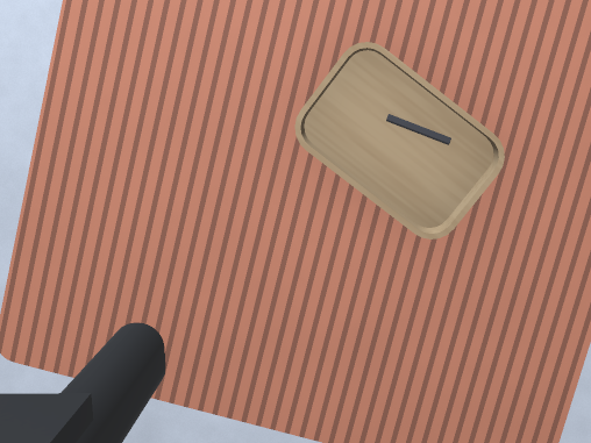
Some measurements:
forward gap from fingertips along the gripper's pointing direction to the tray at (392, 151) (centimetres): 25.7
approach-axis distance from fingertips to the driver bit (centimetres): 25.3
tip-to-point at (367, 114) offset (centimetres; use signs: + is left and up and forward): 0.8, 3.3, 25.9
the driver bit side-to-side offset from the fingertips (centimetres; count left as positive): -2.4
